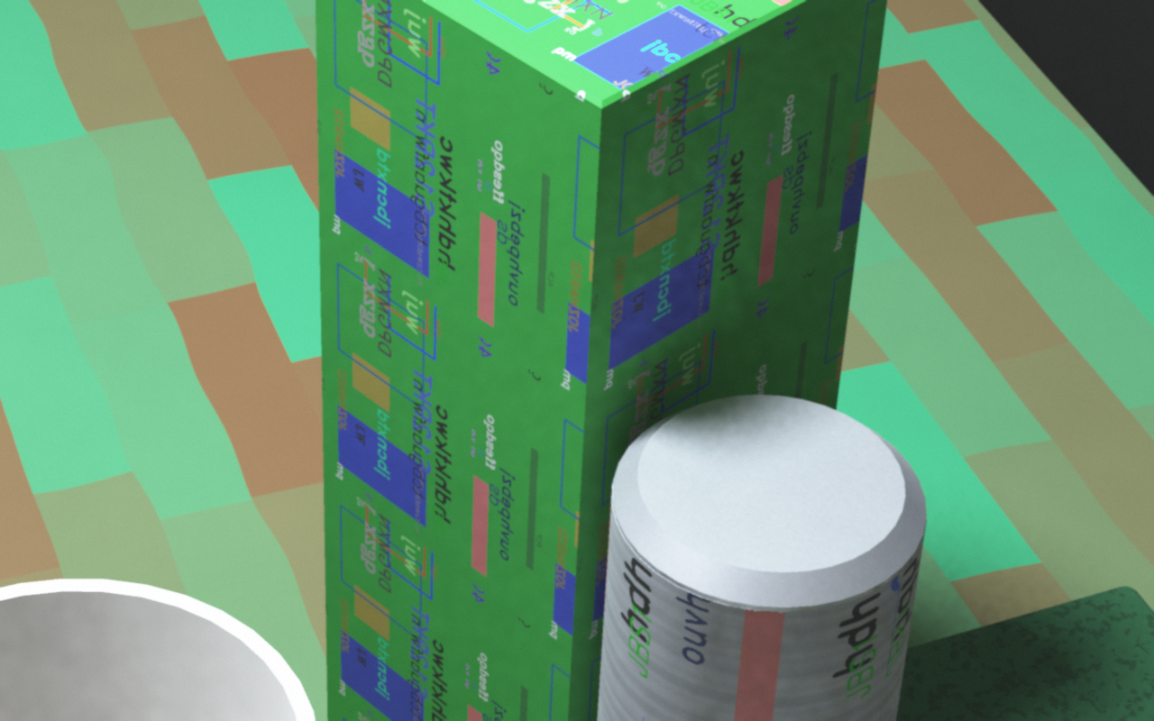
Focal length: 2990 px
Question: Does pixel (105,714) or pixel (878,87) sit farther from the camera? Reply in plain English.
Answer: Between pixel (878,87) and pixel (105,714), the one that lies farther from the camera is pixel (878,87).

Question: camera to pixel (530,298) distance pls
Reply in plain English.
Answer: From the lens, pixel (530,298) is about 508 mm away.

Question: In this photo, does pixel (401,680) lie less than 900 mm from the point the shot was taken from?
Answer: yes

